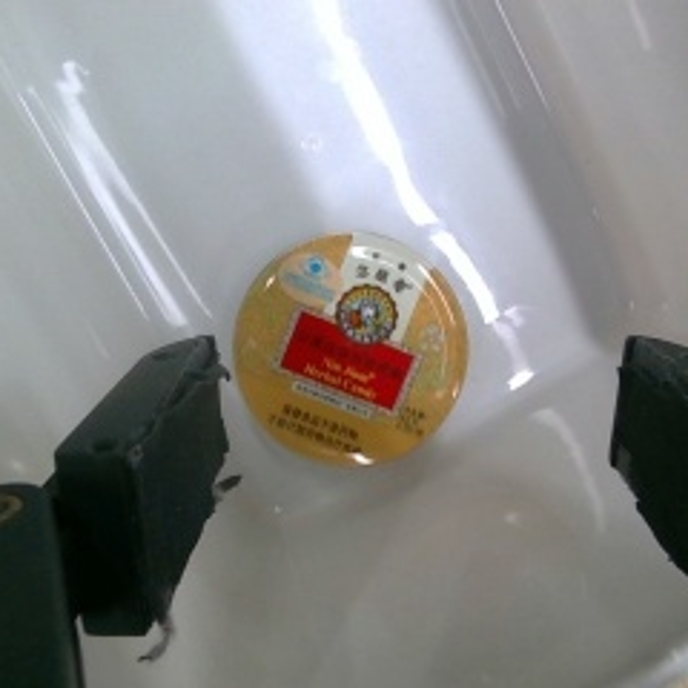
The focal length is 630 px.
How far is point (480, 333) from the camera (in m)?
0.21
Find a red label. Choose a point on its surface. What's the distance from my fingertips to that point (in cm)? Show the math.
Where the fingertips would meet: pixel (418, 379), depth ~ 11.2 cm
Red label: pixel (354, 368), depth ~ 19.1 cm
Ahead = object depth - fingertip depth = 19.1 - 11.2 = 7.9 cm
Right of the fingertips ~ -1.3 cm
Down from the fingertips ~ 0.1 cm
Total distance = sqrt(ahead**2 + right**2 + down**2) = sqrt(7.9**2 + (-1.3)**2 + 0.1**2) = 8.0 cm
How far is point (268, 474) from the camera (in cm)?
21.0
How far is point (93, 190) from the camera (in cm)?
19.6
